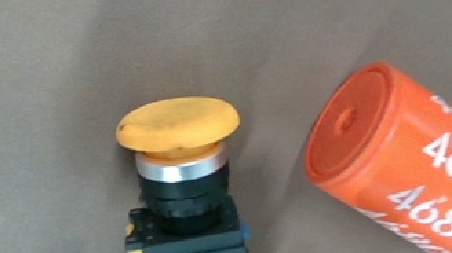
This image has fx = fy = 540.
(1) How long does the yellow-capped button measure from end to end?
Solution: 36 mm
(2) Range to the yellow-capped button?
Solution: 156 mm
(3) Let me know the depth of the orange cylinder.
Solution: 152 mm
